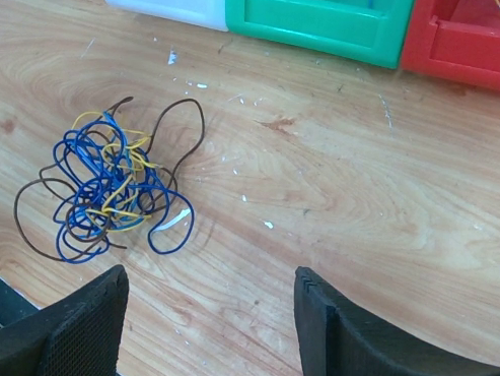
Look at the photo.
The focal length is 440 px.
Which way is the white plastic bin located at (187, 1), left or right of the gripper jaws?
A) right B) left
B)
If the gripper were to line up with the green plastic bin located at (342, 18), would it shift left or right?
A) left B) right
B)
